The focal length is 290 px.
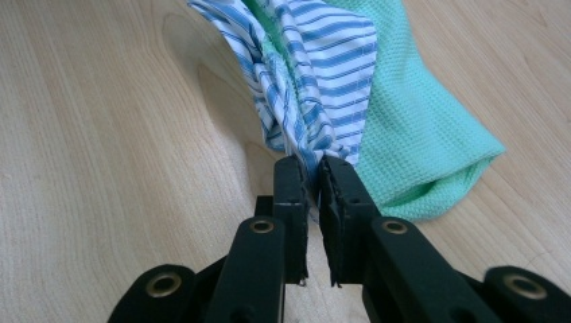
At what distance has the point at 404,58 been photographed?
166mm

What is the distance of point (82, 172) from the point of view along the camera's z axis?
13.6cm

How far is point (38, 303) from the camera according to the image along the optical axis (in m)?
0.115

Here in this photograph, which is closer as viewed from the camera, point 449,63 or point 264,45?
point 264,45

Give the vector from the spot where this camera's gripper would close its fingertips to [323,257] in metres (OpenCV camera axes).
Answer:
(0.010, 0.040, 0.029)

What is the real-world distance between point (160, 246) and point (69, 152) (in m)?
0.064

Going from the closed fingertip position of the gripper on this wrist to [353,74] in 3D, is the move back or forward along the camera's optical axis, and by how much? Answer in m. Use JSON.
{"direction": "forward", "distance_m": 0.028}

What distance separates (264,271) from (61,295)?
0.363ft

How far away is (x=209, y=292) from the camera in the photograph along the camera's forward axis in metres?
0.062

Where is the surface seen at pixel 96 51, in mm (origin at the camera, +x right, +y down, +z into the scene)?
(-105, -61, 161)

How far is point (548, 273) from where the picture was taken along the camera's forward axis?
0.160 metres

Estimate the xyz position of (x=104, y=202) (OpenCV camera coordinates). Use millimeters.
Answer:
(-83, 19, 133)

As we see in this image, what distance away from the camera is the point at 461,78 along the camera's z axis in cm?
20.5

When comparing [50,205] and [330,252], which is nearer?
[330,252]

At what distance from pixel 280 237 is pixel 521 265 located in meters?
0.165

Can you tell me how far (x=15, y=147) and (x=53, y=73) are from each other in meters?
0.043

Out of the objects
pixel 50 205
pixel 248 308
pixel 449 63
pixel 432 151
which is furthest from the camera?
pixel 449 63

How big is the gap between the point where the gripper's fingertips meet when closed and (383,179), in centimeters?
5.0

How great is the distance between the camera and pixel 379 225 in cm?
6.9

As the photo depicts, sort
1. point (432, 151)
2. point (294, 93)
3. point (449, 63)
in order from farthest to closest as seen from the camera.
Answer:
point (449, 63) > point (432, 151) > point (294, 93)

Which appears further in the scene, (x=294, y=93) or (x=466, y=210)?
(x=466, y=210)

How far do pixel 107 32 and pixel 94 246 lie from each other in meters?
0.120

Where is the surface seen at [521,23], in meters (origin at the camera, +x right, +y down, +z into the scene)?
(0.197, -0.115, 0.242)

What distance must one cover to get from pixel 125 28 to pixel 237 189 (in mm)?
117

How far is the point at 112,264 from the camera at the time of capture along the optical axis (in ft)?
0.408

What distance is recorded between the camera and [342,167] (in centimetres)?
9.2

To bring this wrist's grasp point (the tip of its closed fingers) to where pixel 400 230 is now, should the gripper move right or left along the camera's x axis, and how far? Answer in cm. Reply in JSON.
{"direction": "right", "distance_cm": 1.8}
